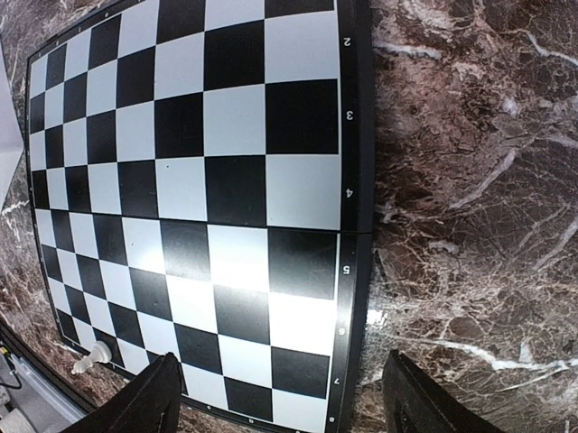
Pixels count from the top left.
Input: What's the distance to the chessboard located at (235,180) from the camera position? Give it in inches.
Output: Approx. 5.5 in.
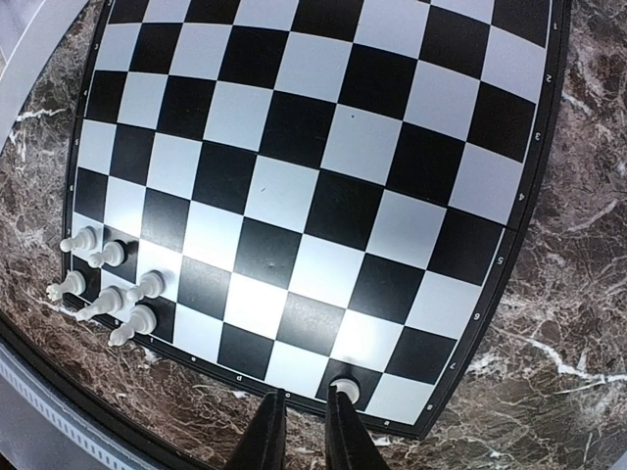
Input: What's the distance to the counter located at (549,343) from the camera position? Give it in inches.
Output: Approx. 6.5 in.
